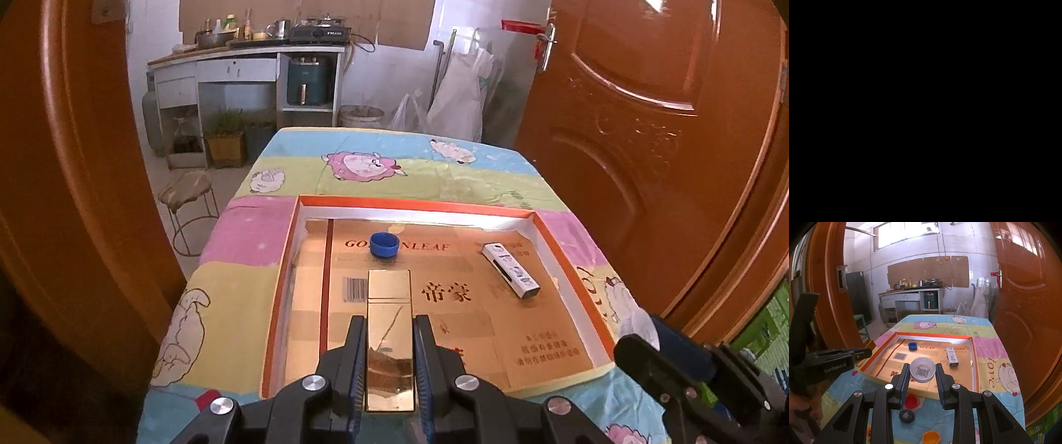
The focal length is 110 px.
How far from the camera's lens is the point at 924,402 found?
0.637ft

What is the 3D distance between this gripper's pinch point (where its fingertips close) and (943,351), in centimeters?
21.5

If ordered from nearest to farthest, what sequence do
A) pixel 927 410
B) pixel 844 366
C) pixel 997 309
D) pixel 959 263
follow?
pixel 844 366 → pixel 927 410 → pixel 997 309 → pixel 959 263

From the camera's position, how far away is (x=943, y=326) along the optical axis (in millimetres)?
501

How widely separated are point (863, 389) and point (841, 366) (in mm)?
181

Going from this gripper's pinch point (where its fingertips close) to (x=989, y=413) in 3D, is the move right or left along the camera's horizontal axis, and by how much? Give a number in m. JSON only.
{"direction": "right", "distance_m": 0.041}

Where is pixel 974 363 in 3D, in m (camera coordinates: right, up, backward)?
(0.136, -0.064, -0.253)

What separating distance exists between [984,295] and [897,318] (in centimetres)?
160.1

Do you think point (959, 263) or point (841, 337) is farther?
point (959, 263)

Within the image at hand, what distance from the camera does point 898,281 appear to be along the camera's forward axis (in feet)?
6.940

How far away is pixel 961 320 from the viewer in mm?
566

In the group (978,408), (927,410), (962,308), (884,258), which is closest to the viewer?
(978,408)

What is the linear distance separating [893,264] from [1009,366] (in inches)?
104.26

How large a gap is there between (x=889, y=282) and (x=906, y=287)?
2.086 feet

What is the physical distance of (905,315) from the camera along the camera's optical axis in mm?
2074

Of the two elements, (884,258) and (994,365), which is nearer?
(994,365)

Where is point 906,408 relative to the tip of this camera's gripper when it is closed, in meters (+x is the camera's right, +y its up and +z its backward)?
(-0.036, -0.109, -0.055)

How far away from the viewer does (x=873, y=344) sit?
19.9 cm

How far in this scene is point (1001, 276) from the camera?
0.627 m

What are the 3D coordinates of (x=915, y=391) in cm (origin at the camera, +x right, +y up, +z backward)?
(-1.7, -11.0, -20.1)

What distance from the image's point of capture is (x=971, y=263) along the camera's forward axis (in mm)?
1478

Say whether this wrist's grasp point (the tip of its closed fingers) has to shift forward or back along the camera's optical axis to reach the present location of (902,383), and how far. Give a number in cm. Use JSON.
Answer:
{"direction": "back", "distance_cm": 4.6}

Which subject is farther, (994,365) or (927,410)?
(994,365)

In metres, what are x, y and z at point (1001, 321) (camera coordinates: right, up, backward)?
(0.714, 0.158, -0.771)

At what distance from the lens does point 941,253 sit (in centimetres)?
155.2

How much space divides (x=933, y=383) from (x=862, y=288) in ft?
9.607

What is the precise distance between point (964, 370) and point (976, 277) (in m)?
2.061
